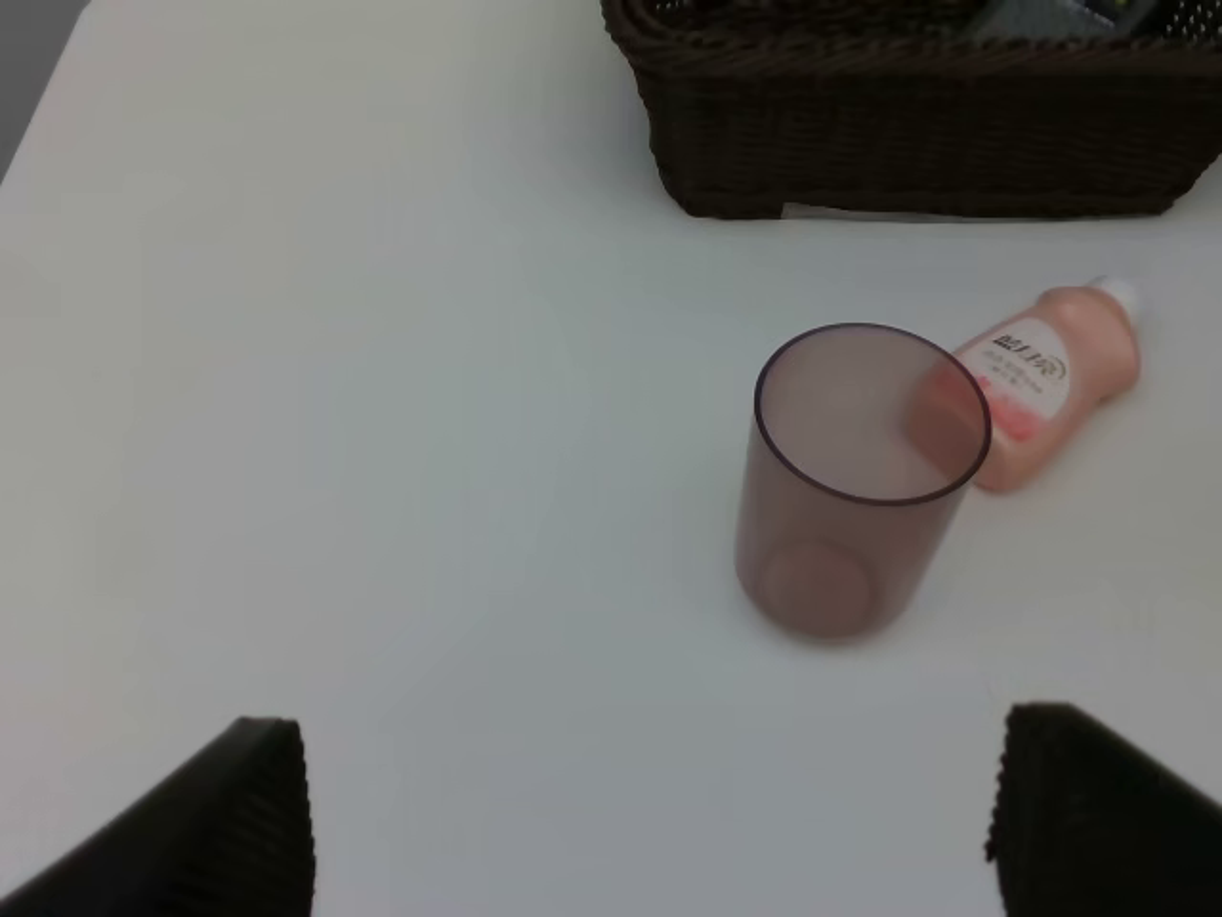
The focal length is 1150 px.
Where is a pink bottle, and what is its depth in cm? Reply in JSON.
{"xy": [1043, 381], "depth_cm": 42.2}
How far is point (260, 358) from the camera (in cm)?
46.8
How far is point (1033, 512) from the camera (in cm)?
42.8
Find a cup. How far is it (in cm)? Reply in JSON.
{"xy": [863, 478], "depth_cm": 38.3}
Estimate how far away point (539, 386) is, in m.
0.462
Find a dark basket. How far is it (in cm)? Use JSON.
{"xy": [919, 113], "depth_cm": 46.9}
